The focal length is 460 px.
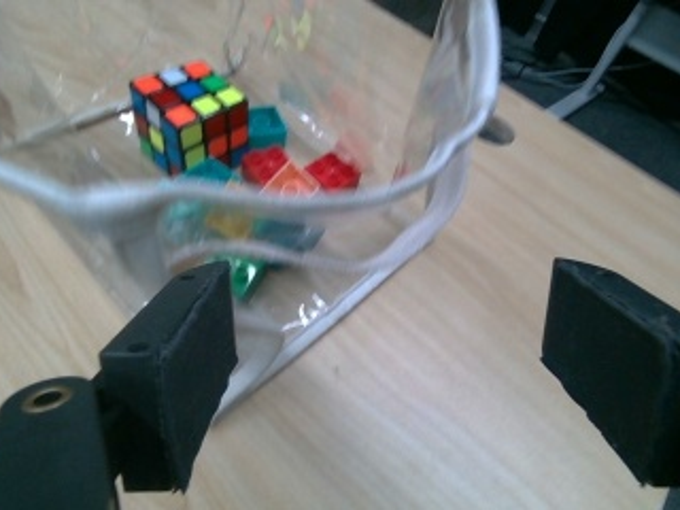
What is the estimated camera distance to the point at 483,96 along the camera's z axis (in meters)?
0.134

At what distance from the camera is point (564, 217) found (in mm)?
389

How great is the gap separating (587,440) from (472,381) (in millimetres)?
75

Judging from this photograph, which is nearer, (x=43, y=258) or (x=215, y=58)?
(x=43, y=258)

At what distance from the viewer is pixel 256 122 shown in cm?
35.6

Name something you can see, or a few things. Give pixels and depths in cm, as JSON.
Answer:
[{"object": "puzzle cube", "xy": [190, 113], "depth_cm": 29.2}]

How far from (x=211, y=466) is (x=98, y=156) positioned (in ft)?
0.763

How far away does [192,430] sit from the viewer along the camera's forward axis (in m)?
0.075

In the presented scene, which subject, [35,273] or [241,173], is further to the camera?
[241,173]

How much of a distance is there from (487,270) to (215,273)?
0.915 ft

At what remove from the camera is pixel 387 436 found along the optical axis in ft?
0.822

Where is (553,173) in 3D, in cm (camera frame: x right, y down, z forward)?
(19.9, -7.6, 42.4)

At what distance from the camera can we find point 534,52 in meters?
2.016

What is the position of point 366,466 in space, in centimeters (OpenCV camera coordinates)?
(1.4, 11.0, 23.9)

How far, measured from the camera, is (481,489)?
0.795ft

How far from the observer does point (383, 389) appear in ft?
0.874

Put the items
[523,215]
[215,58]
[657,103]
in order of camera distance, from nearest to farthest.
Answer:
[523,215] < [215,58] < [657,103]

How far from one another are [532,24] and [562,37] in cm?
19.8
